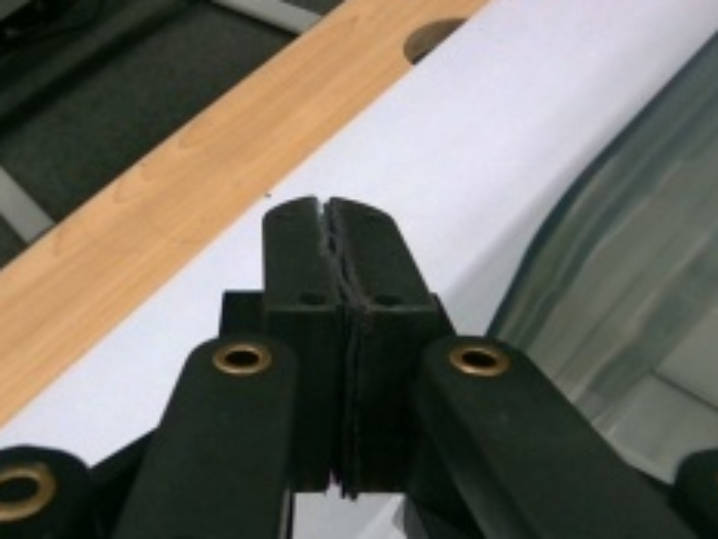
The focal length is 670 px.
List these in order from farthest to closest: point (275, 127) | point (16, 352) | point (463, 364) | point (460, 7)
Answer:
point (460, 7), point (275, 127), point (16, 352), point (463, 364)

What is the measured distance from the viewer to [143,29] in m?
1.739

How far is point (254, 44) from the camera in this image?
1614 millimetres

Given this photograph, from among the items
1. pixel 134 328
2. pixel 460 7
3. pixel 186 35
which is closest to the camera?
pixel 134 328

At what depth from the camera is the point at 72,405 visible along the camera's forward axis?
0.797 feet

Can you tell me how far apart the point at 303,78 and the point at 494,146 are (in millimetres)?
136

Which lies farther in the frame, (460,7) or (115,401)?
(460,7)

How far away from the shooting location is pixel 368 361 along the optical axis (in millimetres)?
86

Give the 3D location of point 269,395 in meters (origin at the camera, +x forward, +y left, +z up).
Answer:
(0.071, 0.010, -0.014)

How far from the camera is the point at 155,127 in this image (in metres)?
1.464

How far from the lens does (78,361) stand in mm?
254

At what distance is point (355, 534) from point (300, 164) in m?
0.193

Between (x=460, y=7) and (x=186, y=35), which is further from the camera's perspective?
(x=186, y=35)

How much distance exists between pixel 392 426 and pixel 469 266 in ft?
0.574

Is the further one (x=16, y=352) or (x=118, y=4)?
(x=118, y=4)

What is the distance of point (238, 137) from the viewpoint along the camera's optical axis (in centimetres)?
35.9

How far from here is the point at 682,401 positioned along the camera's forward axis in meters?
0.215

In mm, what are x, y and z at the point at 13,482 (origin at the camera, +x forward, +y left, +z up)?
(60, 33, -20)

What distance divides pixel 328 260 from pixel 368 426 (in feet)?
0.083

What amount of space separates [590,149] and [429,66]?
0.093 meters

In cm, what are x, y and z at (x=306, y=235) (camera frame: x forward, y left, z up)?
(10.7, 0.9, 0.5)

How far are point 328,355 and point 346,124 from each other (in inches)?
9.68

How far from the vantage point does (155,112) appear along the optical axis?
1502 mm
